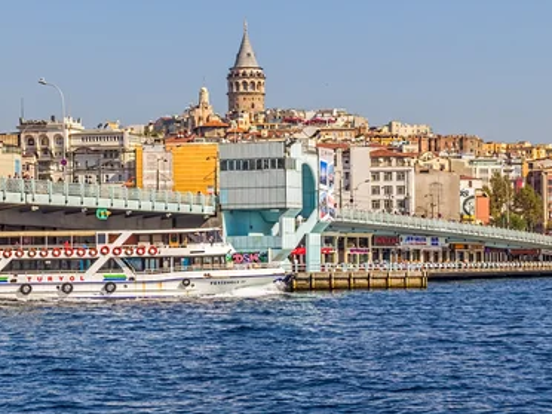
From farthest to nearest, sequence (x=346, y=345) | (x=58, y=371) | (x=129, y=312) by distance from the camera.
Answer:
(x=129, y=312)
(x=346, y=345)
(x=58, y=371)

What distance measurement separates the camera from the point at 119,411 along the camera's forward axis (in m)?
38.7

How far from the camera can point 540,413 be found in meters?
38.0

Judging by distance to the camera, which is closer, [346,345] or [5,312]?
[346,345]

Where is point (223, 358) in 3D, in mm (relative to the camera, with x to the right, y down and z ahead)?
(-1701, 4887, 51388)

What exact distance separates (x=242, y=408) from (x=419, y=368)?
1031 cm

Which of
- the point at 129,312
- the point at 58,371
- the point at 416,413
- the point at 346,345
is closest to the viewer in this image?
the point at 416,413

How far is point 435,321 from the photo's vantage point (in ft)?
237

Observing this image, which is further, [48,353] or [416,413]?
[48,353]

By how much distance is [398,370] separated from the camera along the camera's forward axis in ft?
157

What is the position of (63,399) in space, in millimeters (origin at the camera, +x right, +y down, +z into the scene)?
(-5481, 4964, 40988)

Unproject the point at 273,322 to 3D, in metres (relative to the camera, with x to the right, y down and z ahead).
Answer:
(-0.10, 5.05, 69.36)

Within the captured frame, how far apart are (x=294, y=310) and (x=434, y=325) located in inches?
472

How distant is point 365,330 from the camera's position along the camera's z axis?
6523 centimetres

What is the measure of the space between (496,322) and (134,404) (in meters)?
34.4

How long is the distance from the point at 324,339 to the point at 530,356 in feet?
33.5

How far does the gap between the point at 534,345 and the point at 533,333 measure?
651 cm

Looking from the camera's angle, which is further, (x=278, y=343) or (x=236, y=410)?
(x=278, y=343)

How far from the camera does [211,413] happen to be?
38.4 meters

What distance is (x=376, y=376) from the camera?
46.1 metres

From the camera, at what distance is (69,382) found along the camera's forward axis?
44.9 meters

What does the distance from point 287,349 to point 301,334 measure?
719cm

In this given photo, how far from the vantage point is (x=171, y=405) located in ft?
131
